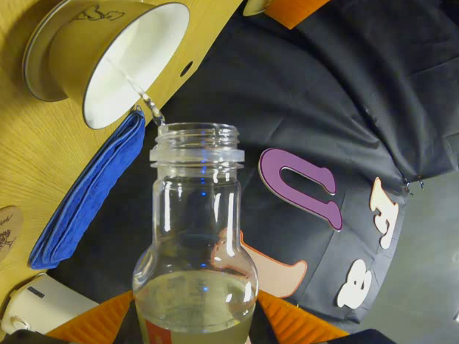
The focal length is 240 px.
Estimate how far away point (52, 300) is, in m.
0.30
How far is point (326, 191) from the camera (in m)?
0.76
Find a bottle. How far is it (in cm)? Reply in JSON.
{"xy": [196, 274], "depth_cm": 9.1}
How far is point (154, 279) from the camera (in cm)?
9.5
